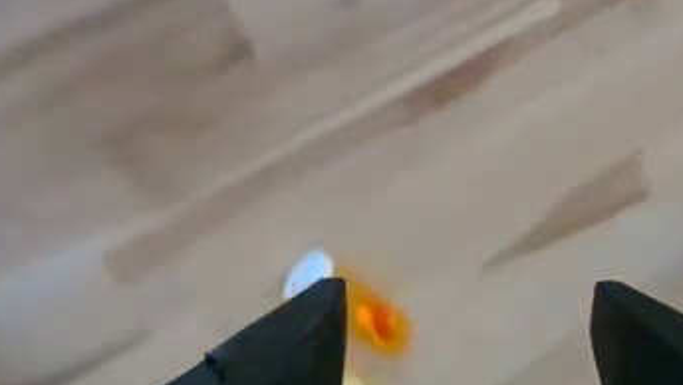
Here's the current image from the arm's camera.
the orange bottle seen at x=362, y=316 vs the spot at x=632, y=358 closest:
The spot at x=632, y=358.
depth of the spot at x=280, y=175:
320 mm.
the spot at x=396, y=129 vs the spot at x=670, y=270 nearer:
The spot at x=396, y=129.
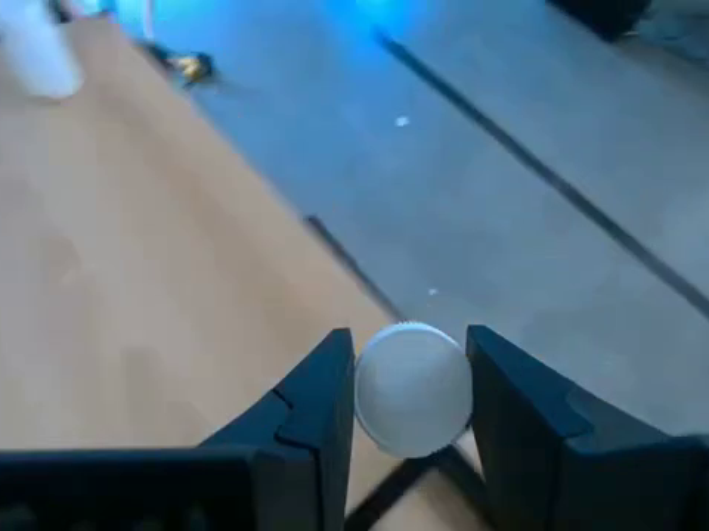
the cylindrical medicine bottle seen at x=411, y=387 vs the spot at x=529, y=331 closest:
The cylindrical medicine bottle seen at x=411, y=387.
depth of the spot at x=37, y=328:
247 mm.
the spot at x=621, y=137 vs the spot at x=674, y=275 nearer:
The spot at x=674, y=275.
